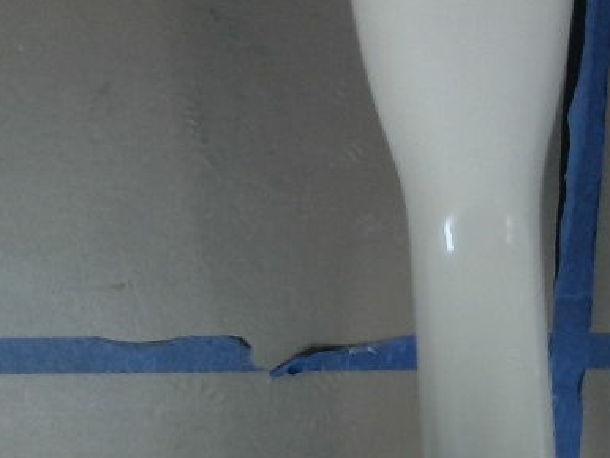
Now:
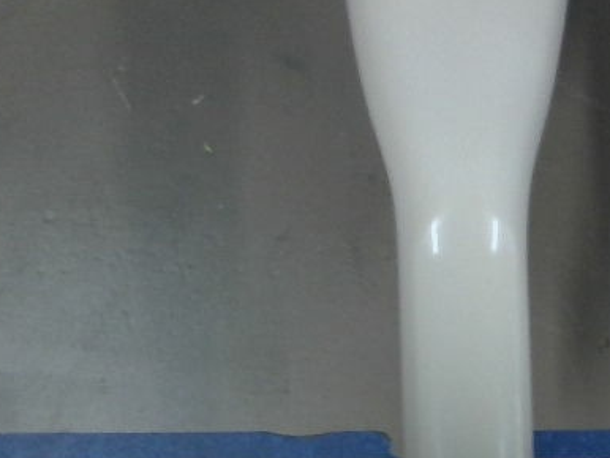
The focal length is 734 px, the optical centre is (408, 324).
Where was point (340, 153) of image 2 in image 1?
out of view
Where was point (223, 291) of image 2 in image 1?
[32, 159]
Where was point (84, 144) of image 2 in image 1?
out of view
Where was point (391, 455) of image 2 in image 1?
[253, 365]
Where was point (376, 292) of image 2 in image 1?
[225, 163]
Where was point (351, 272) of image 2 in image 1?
[192, 136]
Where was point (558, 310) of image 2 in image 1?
hidden
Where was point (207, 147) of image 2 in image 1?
out of view
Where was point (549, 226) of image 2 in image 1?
hidden
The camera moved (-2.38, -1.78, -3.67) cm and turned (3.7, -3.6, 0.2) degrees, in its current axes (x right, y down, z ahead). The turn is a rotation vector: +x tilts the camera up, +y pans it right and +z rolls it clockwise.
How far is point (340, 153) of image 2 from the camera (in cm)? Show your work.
In image 1: out of view, so can't triangulate
Depth by eye ≈ 20.9 cm
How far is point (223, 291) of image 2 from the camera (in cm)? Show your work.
In image 1: (32, 159)
Lens distortion: small
With the camera's turn undone = (32, 159) rotated by (-3.7, 3.6, -0.2) degrees = (92, 213)
Disparity in x = 92 − 223 = -131 px
Pixels from centre = 92 − 408 = -316 px
Depth = (focal length × move right − pixels from centre × move ahead) / disparity = (734 × (-2.38) − (-316) × (-3.67)) / (-131) = (-1746.92 − 1159.72) / (-131) = -2906.64 / (-131) = 22.2 cm
